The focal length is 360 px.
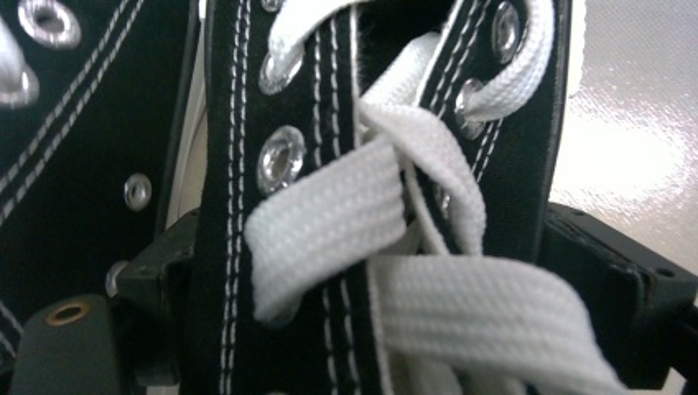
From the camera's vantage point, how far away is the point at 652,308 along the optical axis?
6.3 centimetres

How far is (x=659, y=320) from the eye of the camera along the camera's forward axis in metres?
0.064

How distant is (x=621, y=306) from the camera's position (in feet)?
0.219

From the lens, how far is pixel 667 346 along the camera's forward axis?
0.066 m

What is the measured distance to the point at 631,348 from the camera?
0.215 feet

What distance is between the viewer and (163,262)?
0.067m

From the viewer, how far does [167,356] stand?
6.6cm

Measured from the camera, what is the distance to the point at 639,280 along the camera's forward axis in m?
0.064

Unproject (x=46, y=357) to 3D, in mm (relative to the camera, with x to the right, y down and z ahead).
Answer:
(-43, 23, 51)

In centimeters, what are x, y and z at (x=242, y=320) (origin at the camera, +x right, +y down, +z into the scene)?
(-1.7, 1.9, 5.6)

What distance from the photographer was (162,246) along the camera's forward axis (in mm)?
73

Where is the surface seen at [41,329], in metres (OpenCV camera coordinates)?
(-0.049, 0.021, 0.056)
